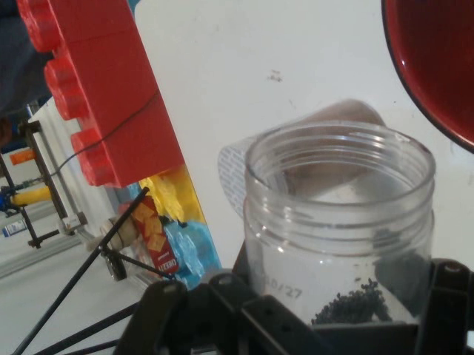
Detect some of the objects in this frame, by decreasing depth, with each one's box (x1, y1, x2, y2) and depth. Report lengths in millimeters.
- red cracker box: [132, 196, 179, 274]; 1107 mm
- red toy brick: [18, 0, 184, 186]; 865 mm
- red bowl: [382, 0, 474, 152]; 239 mm

